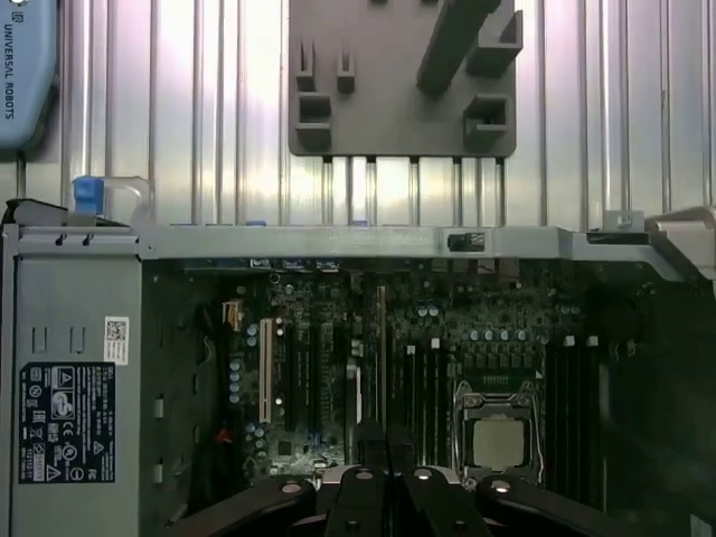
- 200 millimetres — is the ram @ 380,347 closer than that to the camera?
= No
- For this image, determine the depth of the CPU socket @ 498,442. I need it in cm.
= 37.4
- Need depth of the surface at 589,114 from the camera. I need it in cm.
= 41.1
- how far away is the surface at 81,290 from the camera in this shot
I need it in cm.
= 23.2
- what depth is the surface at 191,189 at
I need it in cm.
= 40.2
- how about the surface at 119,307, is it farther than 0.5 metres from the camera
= No
